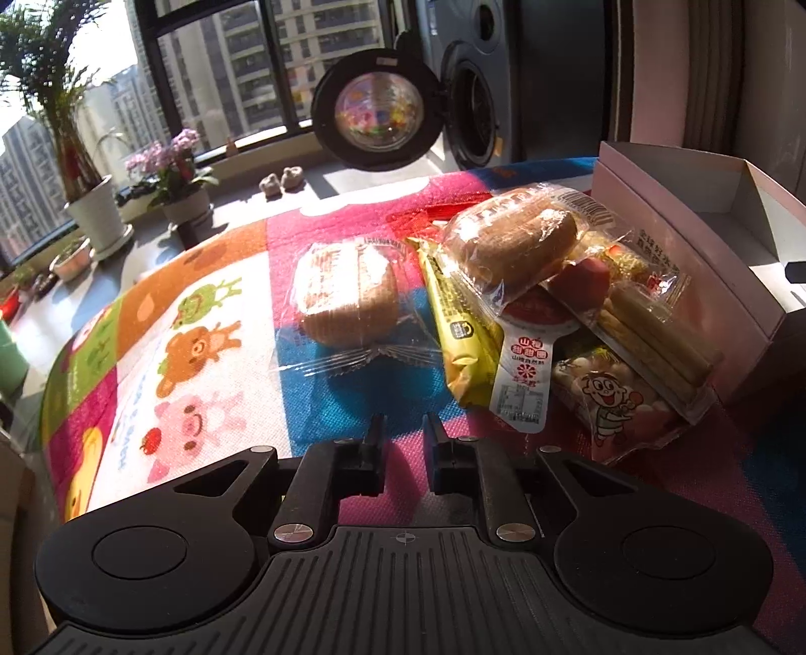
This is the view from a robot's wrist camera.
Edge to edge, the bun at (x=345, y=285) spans 5.5 centimeters.
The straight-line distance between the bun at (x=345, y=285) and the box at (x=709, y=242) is 19.1 centimeters.
